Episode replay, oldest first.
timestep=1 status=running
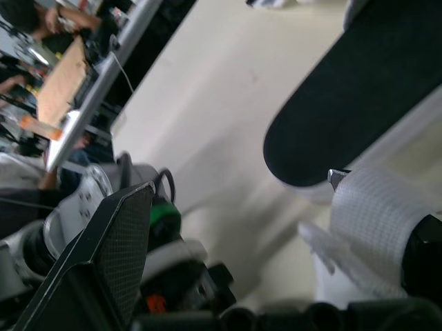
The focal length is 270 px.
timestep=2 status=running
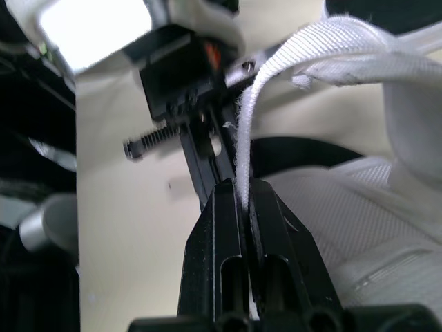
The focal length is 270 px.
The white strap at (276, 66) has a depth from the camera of 74 mm.
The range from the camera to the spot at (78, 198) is 205 mm.
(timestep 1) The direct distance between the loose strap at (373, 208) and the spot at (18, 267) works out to 301 mm.
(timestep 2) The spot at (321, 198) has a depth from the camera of 117 mm.
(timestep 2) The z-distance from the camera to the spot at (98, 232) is 188 mm.
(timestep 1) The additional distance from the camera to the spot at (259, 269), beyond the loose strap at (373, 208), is 116 mm.
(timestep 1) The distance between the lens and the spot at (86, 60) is 1168 mm.
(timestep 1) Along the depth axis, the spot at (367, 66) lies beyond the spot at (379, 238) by 95 mm.
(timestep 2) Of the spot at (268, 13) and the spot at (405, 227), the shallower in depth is the spot at (405, 227).
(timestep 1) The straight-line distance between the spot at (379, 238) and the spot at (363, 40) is 153 mm.
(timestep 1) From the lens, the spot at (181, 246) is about 162 mm away.
